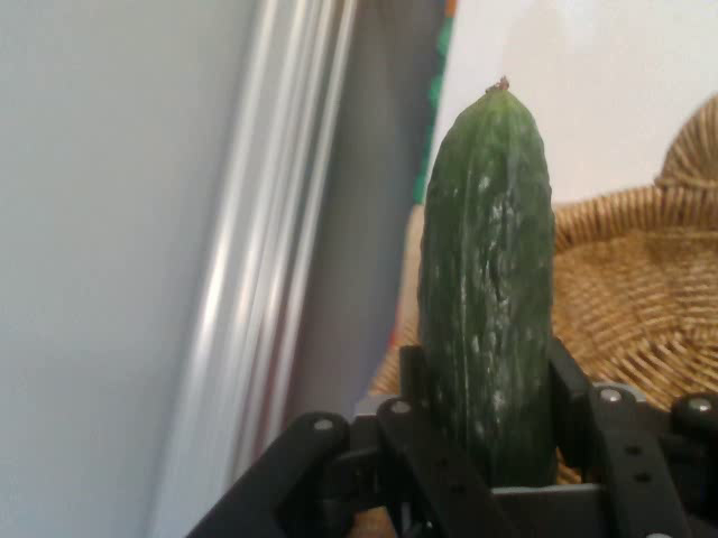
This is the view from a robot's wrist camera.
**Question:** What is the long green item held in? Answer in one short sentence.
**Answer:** It is held in the black fingers of your gripper.

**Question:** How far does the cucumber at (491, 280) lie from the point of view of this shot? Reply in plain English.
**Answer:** The camera is 146 millimetres from the cucumber at (491, 280).

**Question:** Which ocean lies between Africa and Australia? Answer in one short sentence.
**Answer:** The Indian Ocean lies between Africa and Australia.

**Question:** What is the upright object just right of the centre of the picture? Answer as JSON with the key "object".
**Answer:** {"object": "cucumber"}

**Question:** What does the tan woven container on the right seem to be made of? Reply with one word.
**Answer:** Wicker

